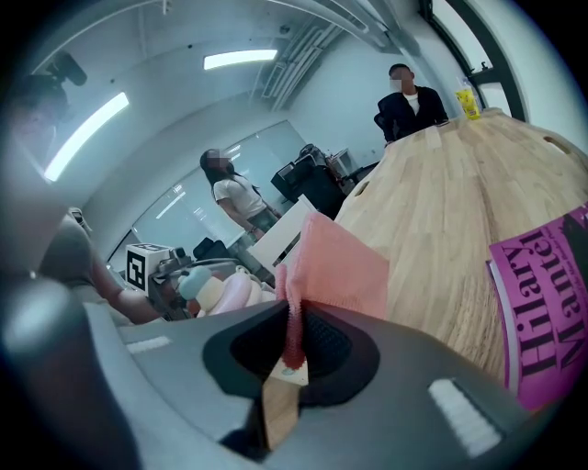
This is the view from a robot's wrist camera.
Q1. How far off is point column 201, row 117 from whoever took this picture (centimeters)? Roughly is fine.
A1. 214 cm.

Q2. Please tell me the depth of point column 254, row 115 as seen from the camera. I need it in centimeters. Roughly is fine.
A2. 274 cm.

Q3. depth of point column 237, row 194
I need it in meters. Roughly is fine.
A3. 1.03 m.

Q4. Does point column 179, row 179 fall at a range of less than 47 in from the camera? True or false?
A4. False.

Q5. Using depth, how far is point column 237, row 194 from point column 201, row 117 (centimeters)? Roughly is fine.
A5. 293 cm.

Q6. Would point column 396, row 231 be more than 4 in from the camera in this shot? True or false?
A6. True.

